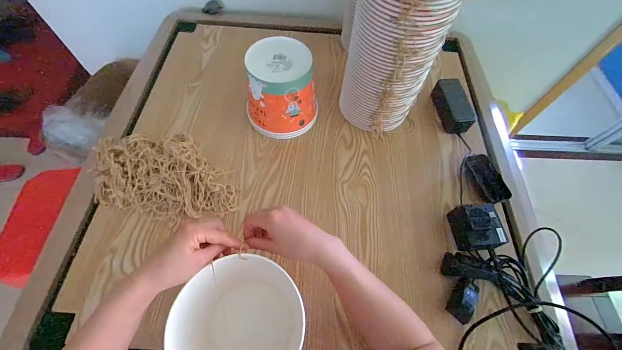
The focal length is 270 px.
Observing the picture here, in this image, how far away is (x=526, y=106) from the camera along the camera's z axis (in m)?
1.351

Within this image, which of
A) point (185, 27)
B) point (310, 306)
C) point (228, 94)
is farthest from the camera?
point (185, 27)

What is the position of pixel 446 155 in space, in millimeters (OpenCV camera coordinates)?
(303, -43, 615)

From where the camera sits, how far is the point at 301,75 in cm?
51.1

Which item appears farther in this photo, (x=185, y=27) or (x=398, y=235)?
(x=185, y=27)

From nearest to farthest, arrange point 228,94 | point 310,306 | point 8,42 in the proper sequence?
point 310,306
point 228,94
point 8,42

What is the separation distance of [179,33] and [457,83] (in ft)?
2.463

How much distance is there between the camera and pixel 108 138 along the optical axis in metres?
0.591

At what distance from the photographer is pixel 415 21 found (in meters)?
0.406

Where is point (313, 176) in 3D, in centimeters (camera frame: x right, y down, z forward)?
(0.6, 0.3, 57.9)

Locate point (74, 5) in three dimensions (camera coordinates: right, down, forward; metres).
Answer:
(-0.741, -0.531, 0.859)

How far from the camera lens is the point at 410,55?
45.0 centimetres

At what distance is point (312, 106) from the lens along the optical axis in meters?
0.602

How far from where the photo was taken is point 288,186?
56.2 cm

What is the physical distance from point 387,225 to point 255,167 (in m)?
0.295

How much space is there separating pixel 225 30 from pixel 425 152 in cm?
64.9

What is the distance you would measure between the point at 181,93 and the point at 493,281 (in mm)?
765

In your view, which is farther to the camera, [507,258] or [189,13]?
[189,13]

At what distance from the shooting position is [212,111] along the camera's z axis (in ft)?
2.158

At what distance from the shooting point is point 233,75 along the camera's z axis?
0.713m

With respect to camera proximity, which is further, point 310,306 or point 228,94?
point 228,94

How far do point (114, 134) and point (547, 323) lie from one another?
0.890 meters

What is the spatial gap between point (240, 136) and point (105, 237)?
0.316m
